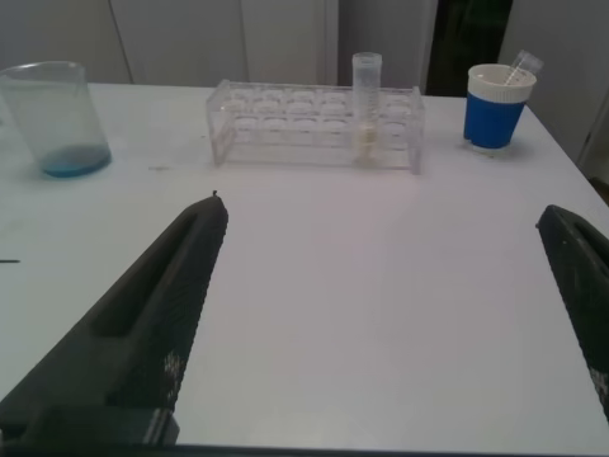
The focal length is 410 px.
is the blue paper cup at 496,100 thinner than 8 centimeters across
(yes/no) yes
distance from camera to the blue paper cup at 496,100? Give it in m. about 0.473 meters
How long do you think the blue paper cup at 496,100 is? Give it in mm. about 101 millimeters
